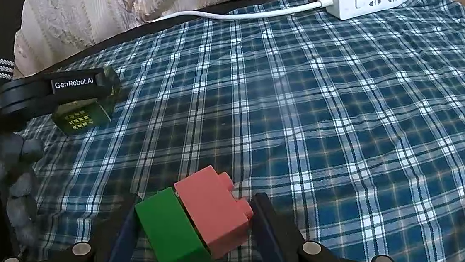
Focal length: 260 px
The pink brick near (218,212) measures 0.020 m across.
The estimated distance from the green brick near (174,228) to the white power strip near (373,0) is 0.349 m.
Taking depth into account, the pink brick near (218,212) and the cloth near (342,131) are 0.116 m apart.
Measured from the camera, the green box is 0.244 m away.
